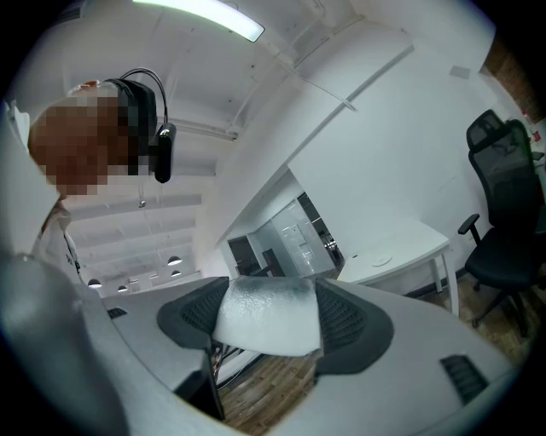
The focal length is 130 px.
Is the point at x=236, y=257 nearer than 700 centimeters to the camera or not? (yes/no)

Yes.

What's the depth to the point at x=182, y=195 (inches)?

141.6 inches.

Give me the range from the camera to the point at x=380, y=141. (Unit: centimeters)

94.2 centimeters.

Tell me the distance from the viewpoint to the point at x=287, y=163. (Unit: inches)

68.4 inches.

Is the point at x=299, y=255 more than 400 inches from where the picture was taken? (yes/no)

No.

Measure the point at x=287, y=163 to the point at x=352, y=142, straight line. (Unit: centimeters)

88.8 centimeters.

